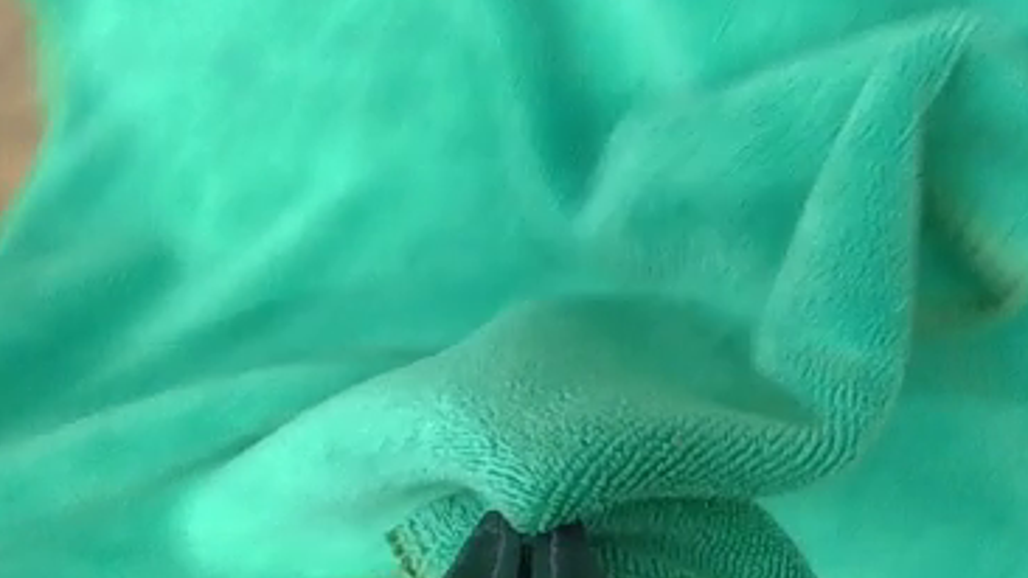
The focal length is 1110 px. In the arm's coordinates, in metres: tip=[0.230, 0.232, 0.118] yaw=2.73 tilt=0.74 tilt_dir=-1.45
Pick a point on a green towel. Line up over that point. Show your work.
Green towel: at (574, 130)
Where the gripper would land: (745, 380)
Offset right in the picture ≈ -0.038 m
Offset up in the picture ≈ 0.053 m
Picture right, in the arm's axes = (cos(yaw), sin(yaw)) = (cos(2.73), sin(2.73)) = (-0.916, 0.400)
Picture up, in the arm's axes = (-sin(yaw), cos(yaw)) = (-0.400, -0.916)
Move = offset right × picture right + offset up × picture up = -0.038 × (-0.916, 0.400) + 0.053 × (-0.400, -0.916) = (0.014, -0.064) m
Target = tip + move = (0.230, 0.232) + (0.014, -0.064) = (0.244, 0.168) m
Length of the move = √(0.014² + (-0.064)²) = 0.066 m
Lined up to begin with (within 0.02 m)? 0.066 ≥ 0.02, so no
